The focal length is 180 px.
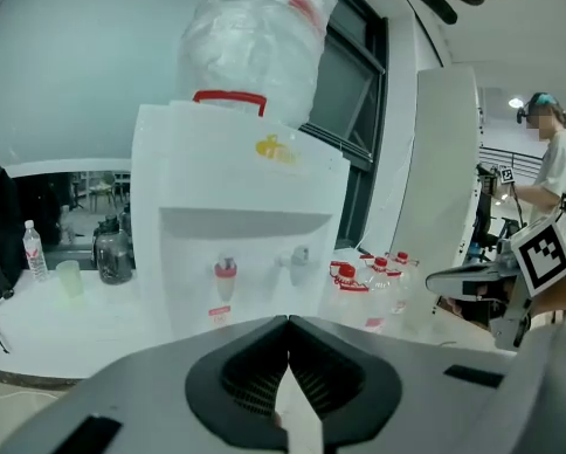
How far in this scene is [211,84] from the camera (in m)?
0.19

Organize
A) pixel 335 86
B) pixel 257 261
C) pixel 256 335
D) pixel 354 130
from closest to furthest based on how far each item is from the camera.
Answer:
pixel 256 335, pixel 257 261, pixel 335 86, pixel 354 130

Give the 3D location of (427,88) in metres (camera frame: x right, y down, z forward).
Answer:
(1.017, -0.983, 0.842)

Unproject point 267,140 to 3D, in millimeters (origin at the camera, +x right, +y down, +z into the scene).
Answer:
(-18, -96, 185)

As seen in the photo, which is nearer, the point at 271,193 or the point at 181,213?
the point at 181,213

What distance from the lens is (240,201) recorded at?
18.8 centimetres

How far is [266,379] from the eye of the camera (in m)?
0.08

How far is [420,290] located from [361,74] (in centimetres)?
169.9

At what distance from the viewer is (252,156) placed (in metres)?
0.18

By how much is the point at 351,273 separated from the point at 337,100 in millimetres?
1187

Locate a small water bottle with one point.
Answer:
(33, 250)

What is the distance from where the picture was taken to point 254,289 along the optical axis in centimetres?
27.9

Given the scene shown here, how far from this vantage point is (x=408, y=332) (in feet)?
3.12

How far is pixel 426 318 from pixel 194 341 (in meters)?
1.47

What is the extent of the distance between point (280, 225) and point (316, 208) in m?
0.06

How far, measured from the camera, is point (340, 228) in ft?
4.95

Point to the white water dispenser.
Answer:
(236, 231)

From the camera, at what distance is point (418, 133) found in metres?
0.96

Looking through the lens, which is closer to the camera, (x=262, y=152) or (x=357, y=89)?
(x=262, y=152)
